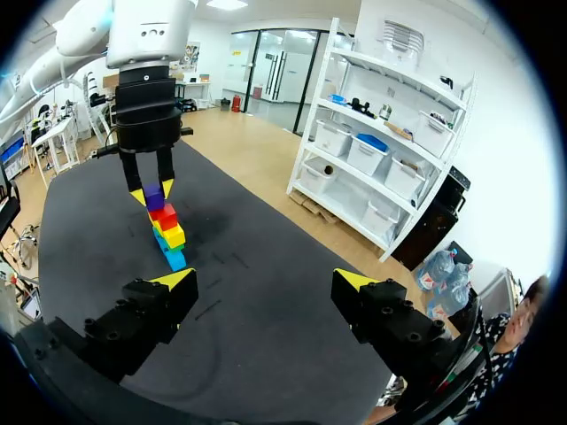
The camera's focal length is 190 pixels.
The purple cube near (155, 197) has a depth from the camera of 0.25 metres.
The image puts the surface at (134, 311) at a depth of 0.05 metres.
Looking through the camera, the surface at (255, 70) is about 3.31 metres away.
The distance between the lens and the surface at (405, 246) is 1.29 metres.
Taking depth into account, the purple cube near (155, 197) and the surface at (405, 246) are 1.74 metres apart.
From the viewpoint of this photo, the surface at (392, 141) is 1.34 metres away.
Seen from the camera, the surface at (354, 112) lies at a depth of 1.16 metres.
